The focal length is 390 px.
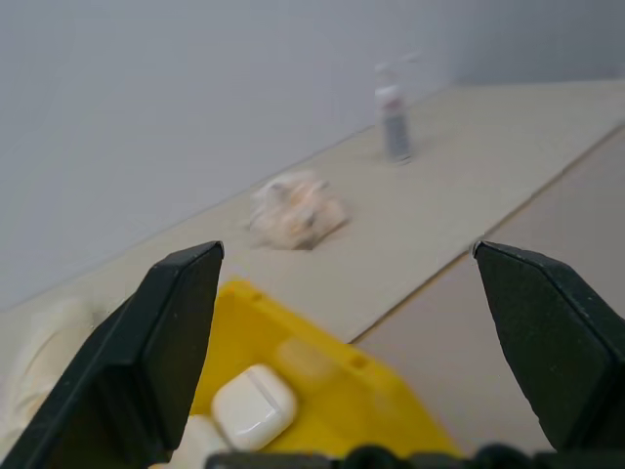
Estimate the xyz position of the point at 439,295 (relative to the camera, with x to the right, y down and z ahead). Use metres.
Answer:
(0.097, 0.044, 0.296)

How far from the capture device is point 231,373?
0.250 metres

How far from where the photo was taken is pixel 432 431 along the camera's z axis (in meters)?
0.147

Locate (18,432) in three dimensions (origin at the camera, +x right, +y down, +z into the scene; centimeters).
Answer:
(-19.6, 12.9, 25.2)

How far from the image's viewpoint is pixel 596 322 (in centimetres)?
6.4

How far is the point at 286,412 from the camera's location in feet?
0.723

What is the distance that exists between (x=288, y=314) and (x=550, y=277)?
14.6 cm

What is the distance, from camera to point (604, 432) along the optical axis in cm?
6.2

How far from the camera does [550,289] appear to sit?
0.073 m

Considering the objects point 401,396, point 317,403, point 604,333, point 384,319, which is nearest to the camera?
point 604,333

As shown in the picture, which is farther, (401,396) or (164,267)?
(401,396)

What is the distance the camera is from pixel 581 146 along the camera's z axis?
0.454m

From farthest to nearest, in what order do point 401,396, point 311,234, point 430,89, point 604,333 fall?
point 430,89, point 311,234, point 401,396, point 604,333

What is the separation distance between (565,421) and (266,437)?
18.2 centimetres

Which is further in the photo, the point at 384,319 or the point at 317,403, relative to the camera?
the point at 384,319

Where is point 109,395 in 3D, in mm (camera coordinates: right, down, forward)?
(-32, 25, 60)

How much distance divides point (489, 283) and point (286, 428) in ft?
0.562

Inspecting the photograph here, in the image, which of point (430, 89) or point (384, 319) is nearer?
point (384, 319)

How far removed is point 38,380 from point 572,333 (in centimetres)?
33.9

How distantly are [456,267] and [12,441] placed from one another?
0.342 metres

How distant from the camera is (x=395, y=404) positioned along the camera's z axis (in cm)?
14.7

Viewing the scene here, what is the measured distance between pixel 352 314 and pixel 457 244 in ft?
0.395

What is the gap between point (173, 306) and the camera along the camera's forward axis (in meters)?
0.068
